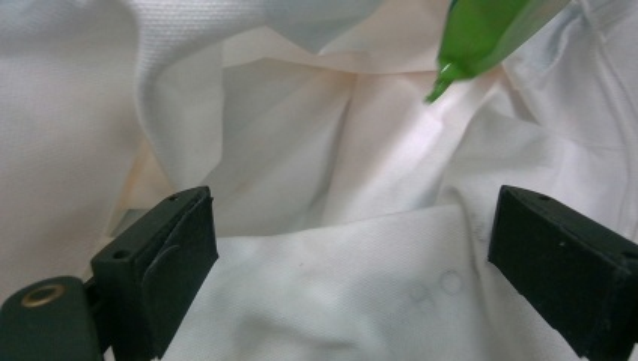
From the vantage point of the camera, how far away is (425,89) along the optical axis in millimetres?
190

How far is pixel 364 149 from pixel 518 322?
105 mm

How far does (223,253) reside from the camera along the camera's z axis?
0.14 meters

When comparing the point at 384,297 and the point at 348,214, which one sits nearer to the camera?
the point at 384,297

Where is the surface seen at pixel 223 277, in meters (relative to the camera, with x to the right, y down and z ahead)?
(-0.038, 0.039, 0.131)

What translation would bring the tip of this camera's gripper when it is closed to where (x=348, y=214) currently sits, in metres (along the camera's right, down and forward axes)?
(0.004, 0.009, 0.044)

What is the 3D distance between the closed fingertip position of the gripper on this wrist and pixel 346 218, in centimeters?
4.4

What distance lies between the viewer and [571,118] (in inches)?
6.79

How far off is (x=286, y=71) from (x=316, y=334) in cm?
13.7

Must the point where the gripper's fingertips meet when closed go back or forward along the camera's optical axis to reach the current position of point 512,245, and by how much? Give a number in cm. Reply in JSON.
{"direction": "back", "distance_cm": 3.2}

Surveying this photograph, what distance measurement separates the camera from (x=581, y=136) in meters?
0.17

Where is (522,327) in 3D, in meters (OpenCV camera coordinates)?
(0.055, 0.039, 0.087)

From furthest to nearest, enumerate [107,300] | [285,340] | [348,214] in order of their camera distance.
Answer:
1. [348,214]
2. [285,340]
3. [107,300]

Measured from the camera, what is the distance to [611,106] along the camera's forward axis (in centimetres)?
16.0

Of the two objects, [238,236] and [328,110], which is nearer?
[238,236]

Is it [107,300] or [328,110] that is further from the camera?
[328,110]

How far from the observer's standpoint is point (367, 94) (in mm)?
187

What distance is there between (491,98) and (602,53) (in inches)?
2.03

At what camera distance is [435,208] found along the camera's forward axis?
4.81 inches

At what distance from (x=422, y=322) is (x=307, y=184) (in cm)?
8.0

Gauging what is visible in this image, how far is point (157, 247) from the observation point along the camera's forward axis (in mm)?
69

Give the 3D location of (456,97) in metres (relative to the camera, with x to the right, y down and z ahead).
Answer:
(0.081, -0.049, 0.191)

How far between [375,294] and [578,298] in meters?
0.07

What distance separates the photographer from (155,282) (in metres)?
0.07

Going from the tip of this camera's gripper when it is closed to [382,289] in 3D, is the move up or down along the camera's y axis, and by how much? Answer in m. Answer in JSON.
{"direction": "down", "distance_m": 0.033}

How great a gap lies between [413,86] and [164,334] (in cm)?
17.3

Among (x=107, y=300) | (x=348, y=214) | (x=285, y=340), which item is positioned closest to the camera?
(x=107, y=300)
